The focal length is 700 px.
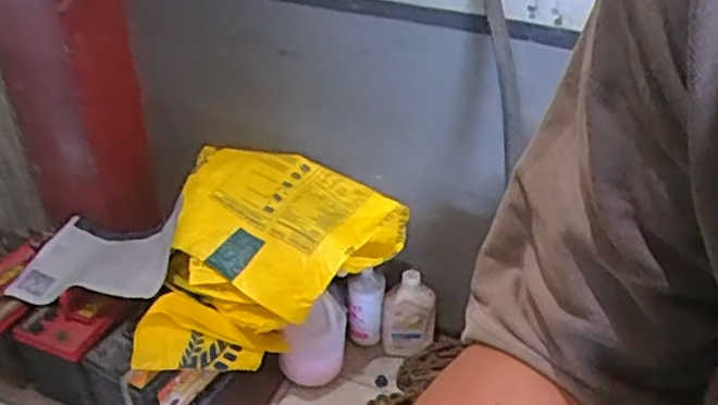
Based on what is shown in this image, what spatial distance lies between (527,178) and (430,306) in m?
1.264

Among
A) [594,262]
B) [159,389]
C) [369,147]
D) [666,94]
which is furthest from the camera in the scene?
[369,147]

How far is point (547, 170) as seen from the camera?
0.311 meters

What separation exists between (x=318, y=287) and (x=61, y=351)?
21.57 inches

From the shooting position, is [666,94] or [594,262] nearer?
[666,94]

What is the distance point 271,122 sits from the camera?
153.7cm

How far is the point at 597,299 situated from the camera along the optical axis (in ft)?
0.904

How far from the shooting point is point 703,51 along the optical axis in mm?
202

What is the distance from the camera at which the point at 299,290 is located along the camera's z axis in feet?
4.407

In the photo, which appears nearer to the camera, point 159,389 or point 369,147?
point 159,389

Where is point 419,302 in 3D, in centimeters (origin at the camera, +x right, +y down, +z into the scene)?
(13.4, 22.1, 154.9)

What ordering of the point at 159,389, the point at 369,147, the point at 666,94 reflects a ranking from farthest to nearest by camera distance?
the point at 369,147 > the point at 159,389 > the point at 666,94

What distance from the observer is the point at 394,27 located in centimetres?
128.1

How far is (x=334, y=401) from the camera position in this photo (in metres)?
1.512

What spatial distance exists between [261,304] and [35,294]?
53.1 cm

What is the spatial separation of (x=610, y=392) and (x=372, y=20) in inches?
41.97

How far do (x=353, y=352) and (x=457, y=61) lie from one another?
2.209 feet

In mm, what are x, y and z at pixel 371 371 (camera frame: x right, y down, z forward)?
(28, 382, 1576)

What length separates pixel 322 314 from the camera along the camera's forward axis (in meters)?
1.497

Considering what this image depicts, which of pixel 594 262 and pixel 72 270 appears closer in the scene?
pixel 594 262

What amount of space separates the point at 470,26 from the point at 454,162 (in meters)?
0.286

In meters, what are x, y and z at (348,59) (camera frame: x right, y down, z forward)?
(-0.020, -0.280, 1.369)

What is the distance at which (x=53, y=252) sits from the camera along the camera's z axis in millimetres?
1596
